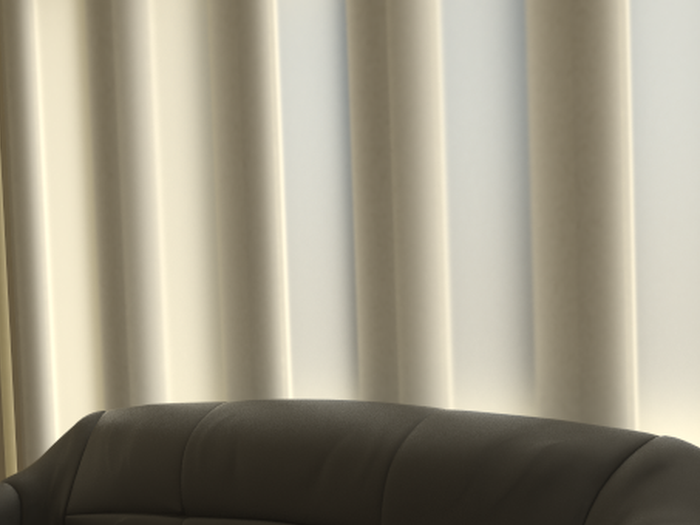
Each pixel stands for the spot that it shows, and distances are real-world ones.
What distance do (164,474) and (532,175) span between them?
4.13 ft

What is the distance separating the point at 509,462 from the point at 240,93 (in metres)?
1.54

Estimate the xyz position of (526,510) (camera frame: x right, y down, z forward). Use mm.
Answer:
(384, 541, 2986)

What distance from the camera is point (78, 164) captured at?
4.55 metres

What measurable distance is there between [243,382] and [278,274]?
1.16 ft

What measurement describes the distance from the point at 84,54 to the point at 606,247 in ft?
6.60

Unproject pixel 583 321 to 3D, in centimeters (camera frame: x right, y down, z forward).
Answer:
(56, 15, 335)

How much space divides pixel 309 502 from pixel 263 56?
4.48ft

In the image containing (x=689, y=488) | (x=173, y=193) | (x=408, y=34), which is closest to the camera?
(x=689, y=488)

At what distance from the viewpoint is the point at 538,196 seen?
11.3ft

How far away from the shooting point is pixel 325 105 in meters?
3.87

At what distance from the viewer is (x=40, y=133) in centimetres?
467

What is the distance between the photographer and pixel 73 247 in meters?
4.57

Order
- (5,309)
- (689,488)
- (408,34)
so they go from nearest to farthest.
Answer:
(689,488) → (408,34) → (5,309)

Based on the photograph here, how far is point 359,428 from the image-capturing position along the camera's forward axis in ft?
11.0

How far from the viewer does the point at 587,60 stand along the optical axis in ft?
11.0

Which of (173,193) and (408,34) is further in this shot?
(173,193)

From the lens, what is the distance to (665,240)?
10.6ft

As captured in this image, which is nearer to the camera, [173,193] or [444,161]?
[444,161]

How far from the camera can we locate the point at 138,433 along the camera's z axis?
384cm

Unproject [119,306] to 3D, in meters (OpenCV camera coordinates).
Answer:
(-0.75, 0.14, 4.43)

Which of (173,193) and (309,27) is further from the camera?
(173,193)

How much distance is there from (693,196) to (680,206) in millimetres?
35
